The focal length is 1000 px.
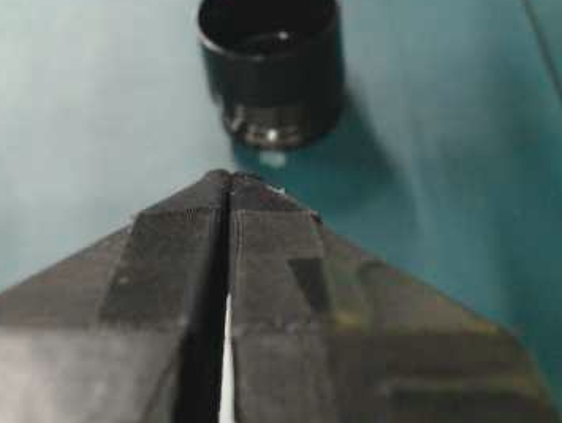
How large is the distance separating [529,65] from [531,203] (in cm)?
10.6

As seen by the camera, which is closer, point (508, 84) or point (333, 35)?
point (333, 35)

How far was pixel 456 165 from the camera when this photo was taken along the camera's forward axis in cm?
49.2

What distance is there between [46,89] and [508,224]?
0.276 m

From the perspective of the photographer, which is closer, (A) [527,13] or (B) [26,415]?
(B) [26,415]

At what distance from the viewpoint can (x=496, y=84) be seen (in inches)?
20.97

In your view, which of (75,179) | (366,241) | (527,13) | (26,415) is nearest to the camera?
(26,415)

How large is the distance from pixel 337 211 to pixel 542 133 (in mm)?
114

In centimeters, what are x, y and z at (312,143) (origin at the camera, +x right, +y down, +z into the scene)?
(1.6, -3.5, 51.4)

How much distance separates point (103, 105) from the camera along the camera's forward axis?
0.556 m

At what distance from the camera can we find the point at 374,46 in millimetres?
567

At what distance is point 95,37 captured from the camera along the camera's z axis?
603 mm

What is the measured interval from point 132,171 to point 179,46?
0.350 ft

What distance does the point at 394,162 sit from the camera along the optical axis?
49.9 centimetres

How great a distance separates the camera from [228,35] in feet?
1.727

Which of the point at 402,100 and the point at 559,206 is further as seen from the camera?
the point at 402,100

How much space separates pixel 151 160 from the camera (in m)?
0.519

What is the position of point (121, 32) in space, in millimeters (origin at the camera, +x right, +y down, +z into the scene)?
(-97, -109, 604)

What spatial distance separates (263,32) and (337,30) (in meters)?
0.075

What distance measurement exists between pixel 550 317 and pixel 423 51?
195 mm

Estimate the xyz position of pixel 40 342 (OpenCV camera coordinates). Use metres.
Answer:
(-0.016, 0.009, 0.066)

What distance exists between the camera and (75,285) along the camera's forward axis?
79mm

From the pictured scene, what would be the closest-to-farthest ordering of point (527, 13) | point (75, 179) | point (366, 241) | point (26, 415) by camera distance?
point (26, 415) < point (366, 241) < point (75, 179) < point (527, 13)
